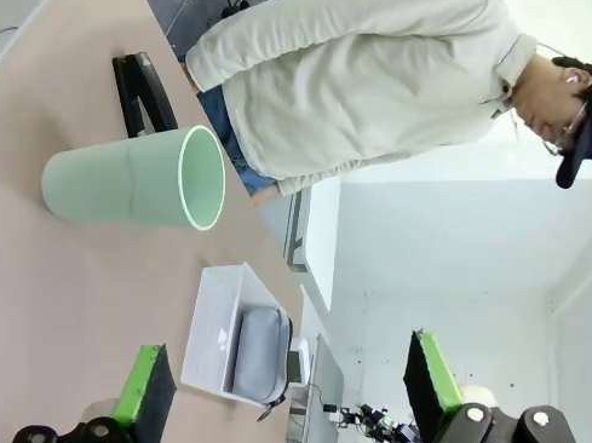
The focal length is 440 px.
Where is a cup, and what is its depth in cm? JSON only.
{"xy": [134, 178], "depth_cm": 33.3}
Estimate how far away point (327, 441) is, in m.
2.498
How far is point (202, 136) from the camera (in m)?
0.374
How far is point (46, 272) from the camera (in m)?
0.388
